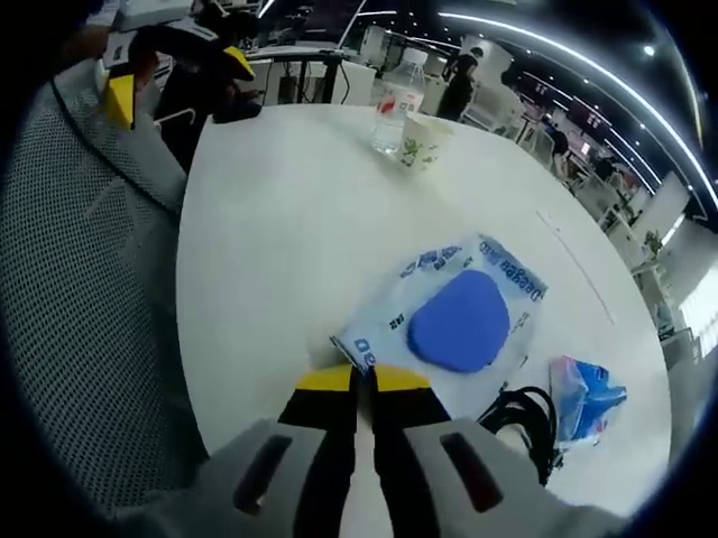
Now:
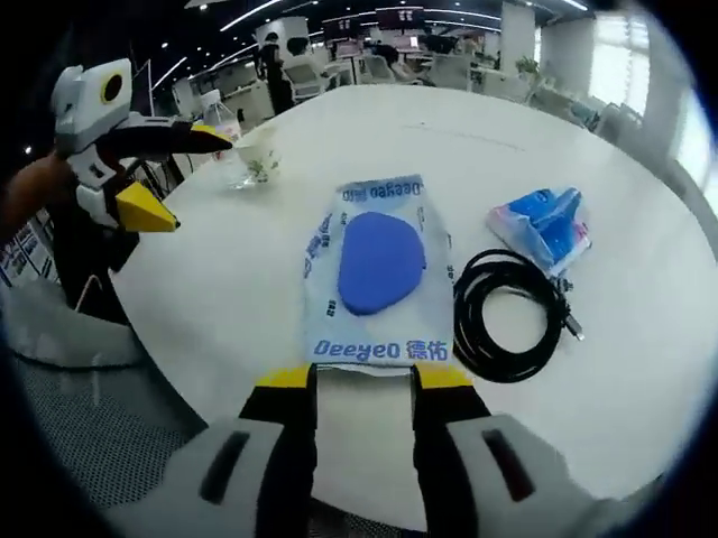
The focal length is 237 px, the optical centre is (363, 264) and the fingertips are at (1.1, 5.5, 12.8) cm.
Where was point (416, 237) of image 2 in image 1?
[505, 334]
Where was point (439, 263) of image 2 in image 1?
[501, 373]
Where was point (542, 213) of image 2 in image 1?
[593, 391]
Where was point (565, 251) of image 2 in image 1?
[581, 436]
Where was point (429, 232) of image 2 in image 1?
[516, 340]
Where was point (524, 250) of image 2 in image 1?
[558, 410]
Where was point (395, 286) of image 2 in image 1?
[458, 356]
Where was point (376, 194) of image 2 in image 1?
[505, 268]
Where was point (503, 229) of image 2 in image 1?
[558, 378]
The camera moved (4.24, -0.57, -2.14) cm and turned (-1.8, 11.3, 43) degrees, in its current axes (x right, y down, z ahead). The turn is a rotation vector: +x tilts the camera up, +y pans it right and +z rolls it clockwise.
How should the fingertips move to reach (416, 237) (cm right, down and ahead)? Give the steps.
Match in image 1: (505, 334)
Lens distortion: too large to triangulate
Depth ~ 21.3 cm
Right of the camera ~ 4.9 cm
Down from the camera ~ -2.5 cm
From the fingertips = (right, down, depth) - fingertips = (4.9, -2.5, 21.3) - (1.1, 5.5, 12.8) = (3.8, -8.0, 8.5) cm
Would closing now pinch that exact spot? no
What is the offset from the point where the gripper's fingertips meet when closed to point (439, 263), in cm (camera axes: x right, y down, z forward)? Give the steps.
Match in image 1: (501, 373)
Lens distortion: too large to triangulate
Depth ~ 19.5 cm
Right of the camera ~ 6.5 cm
Down from the camera ~ 0.0 cm
From the fingertips = (right, down, depth) - fingertips = (6.5, 0.0, 19.5) - (1.1, 5.5, 12.8) = (5.4, -5.5, 6.7) cm
Would closing now pinch that exact spot? no
